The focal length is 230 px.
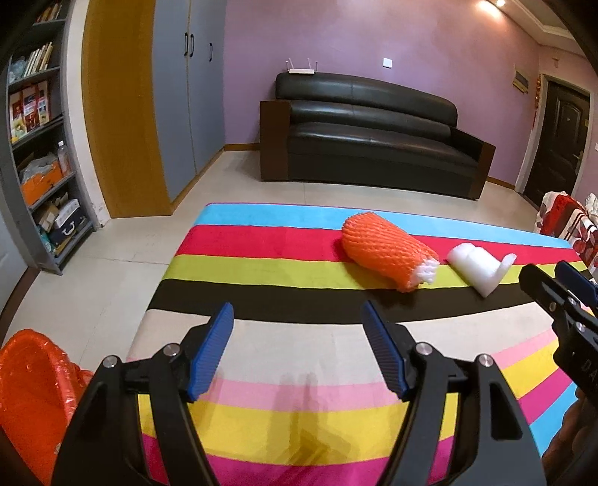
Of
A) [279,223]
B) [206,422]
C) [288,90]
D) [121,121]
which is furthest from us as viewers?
[288,90]

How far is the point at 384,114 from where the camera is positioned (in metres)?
1.565

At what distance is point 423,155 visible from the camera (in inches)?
52.22

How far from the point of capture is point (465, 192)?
1.500 meters

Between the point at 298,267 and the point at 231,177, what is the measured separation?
4.797ft

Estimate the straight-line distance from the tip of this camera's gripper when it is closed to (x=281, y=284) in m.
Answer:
0.113

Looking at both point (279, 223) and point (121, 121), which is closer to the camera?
point (279, 223)

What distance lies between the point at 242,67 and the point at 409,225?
2.075 metres

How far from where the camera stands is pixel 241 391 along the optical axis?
15.1 cm

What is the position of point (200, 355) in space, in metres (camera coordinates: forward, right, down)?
(0.073, -0.036, 0.041)

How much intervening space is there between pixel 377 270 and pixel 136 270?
0.963 metres

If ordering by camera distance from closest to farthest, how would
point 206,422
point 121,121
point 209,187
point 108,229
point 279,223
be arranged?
1. point 206,422
2. point 279,223
3. point 121,121
4. point 108,229
5. point 209,187

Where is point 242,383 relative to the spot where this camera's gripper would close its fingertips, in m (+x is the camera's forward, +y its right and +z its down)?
(0.026, -0.044, 0.075)

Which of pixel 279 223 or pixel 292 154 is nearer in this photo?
pixel 279 223

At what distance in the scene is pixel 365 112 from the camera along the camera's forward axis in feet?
5.110

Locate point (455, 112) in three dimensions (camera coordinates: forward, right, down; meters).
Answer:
(1.564, 1.524, -1.296)

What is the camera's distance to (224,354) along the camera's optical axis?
0.175 m

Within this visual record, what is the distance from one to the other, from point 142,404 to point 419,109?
2333mm

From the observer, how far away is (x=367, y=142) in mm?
1300

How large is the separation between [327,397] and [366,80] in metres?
2.161

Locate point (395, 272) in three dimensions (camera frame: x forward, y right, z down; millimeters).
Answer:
(219, 100, 27)

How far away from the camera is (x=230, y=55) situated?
146.1cm

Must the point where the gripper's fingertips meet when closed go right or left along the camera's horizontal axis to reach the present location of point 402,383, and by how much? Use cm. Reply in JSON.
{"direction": "right", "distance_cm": 3.6}

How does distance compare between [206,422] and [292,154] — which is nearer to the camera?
[206,422]

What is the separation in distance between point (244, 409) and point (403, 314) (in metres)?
0.177

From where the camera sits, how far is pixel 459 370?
0.062m

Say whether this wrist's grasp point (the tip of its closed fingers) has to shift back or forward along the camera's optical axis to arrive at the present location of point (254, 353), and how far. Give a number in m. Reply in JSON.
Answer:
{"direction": "forward", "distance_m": 0.049}
